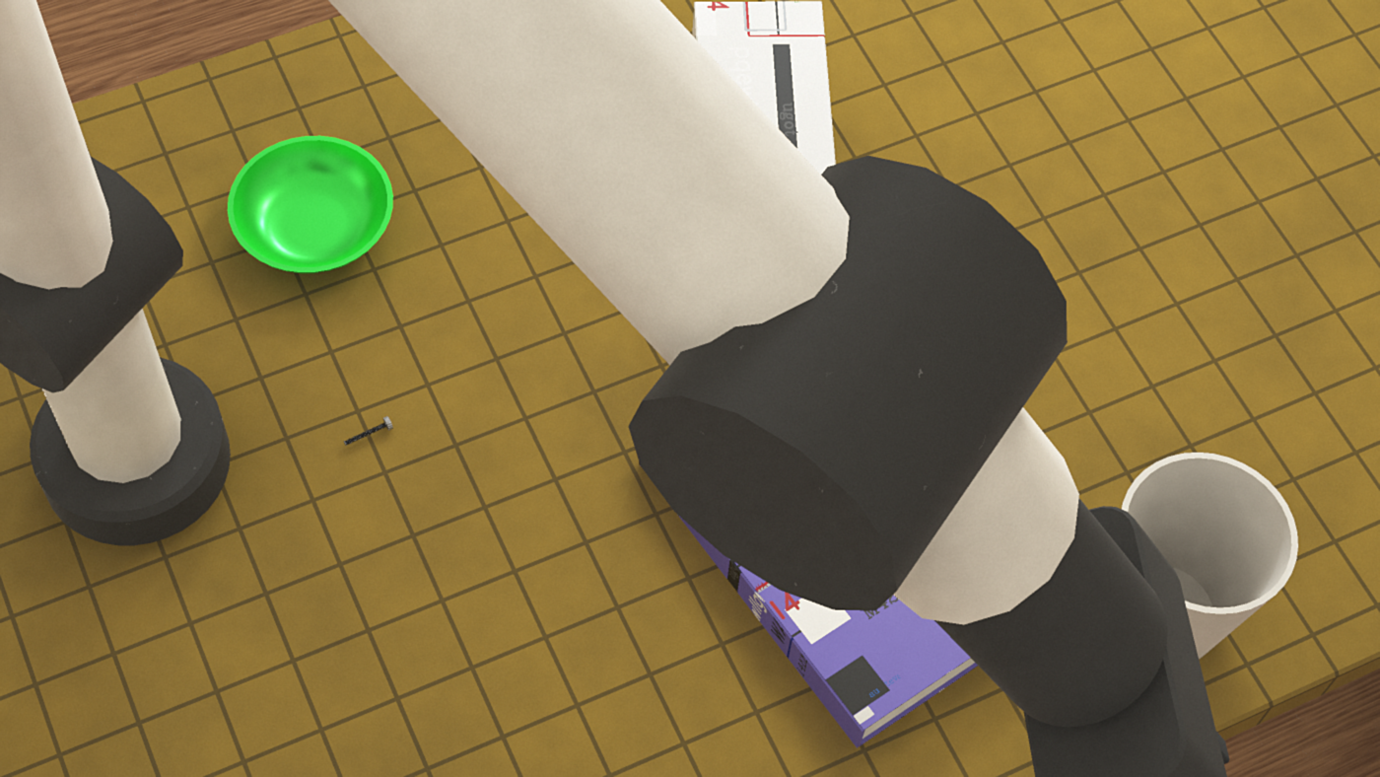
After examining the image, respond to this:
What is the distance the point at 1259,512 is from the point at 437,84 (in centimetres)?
65.2

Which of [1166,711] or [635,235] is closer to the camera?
[635,235]

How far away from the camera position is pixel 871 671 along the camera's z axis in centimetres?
104.7

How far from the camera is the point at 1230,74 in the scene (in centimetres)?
126.4

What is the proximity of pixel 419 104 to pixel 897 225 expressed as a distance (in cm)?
77.9

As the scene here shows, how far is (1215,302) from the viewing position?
1.187 m

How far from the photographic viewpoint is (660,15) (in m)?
0.489

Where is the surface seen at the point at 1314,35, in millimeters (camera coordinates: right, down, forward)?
(370, -209, 1281)

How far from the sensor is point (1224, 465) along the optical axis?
40.49 inches

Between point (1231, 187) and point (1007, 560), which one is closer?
point (1007, 560)

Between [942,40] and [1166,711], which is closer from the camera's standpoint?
[1166,711]

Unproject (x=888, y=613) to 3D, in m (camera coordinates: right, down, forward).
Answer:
(0.098, 0.111, 1.062)

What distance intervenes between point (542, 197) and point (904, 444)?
0.099 metres

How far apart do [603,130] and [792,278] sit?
0.173 feet

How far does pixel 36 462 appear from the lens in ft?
3.519

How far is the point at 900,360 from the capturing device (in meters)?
0.473

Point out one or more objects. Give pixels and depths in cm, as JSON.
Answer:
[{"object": "bolt", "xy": [372, 430], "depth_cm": 112.2}, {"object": "cup", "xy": [1216, 536], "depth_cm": 106.8}]

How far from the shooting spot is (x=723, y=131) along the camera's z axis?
1.579 ft
